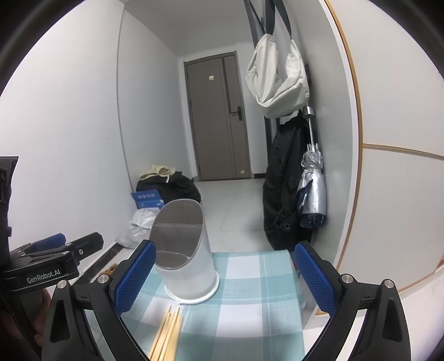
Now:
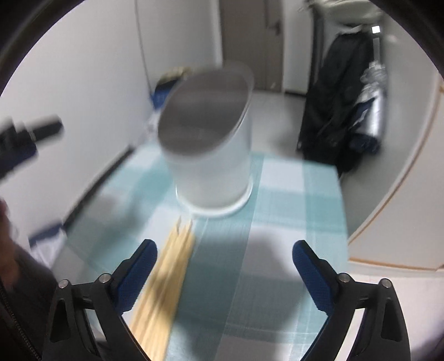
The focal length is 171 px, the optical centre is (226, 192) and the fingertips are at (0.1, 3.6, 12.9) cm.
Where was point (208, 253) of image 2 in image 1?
[192, 327]
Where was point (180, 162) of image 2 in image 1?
[166, 270]
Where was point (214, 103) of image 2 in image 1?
[184, 229]
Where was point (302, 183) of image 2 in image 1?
[259, 270]
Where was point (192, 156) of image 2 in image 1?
[174, 267]
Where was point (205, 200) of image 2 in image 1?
[186, 293]
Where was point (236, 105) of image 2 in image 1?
[197, 230]
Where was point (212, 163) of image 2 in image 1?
[187, 270]
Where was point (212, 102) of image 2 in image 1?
[182, 229]
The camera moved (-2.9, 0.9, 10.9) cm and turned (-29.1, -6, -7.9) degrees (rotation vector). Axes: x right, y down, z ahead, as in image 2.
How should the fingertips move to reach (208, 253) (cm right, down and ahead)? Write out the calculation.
In image 1: (192, 327)
Lens distortion: too large to triangulate
Estimated depth ≈ 19.9 cm
Right of the camera ≈ -2.2 cm
Down from the camera ≈ 7.4 cm
From the fingertips = (right, down, depth) - fingertips = (-2.2, 7.4, 19.9) - (0.1, 3.6, 12.9) = (-2.3, 3.8, 7.0) cm
Would closing now pinch that exact spot? no
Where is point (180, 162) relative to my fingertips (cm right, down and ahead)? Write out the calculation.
In image 1: (166, 270)
Lens distortion: too large to triangulate
Estimated depth ≈ 16.8 cm
Right of the camera ≈ -4.7 cm
Down from the camera ≈ -3.0 cm
From the fingertips = (right, down, depth) - fingertips = (-4.7, -3.0, 16.8) - (0.1, 3.6, 12.9) = (-4.8, -6.6, 3.9) cm
Would closing now pinch that exact spot? no
